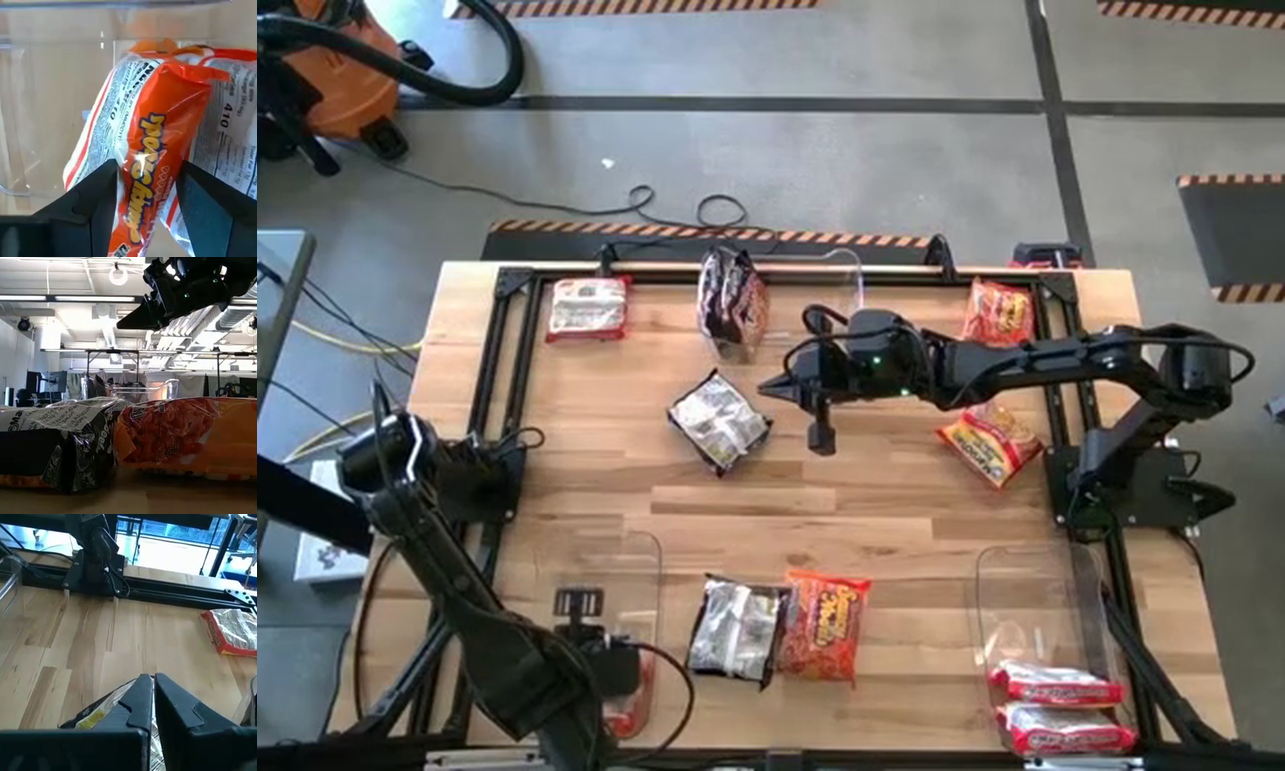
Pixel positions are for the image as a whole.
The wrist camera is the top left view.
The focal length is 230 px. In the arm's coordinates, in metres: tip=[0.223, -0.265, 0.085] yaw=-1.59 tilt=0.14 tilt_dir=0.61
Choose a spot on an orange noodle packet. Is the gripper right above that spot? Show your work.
Orange noodle packet: at (144, 154)
Going straight down, the gripper lands at: (150, 170)
Error right in the picture ≈ -0.002 m
Error up in the picture ≈ 0.013 m
Picture right, in the arm's axes = (cos(yaw), sin(yaw)) = (cos(-1.59), sin(-1.59)) = (-0.019, -1.000)
Picture up, in the arm's axes = (-sin(yaw), cos(yaw)) = (1.000, -0.019)
Move = error right * picture right + error up * picture up = -0.002 * (-0.019, -1.000) + 0.013 * (1.000, -0.019) = (0.013, 0.002) m
Target = tip + move = (0.223, -0.265) + (0.013, 0.002) = (0.236, -0.263) m
Distance to move = sqrt(0.013^2 + 0.002^2) = 0.013 m
Lined up (within 0.02 m)? 0.013 < 0.02, so yes
